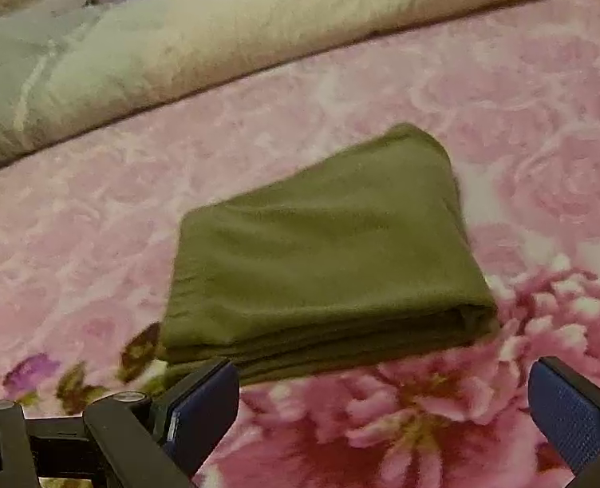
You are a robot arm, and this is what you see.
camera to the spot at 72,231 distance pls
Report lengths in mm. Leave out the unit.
660
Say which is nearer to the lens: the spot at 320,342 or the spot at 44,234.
spot at 320,342
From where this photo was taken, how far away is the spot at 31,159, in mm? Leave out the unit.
978
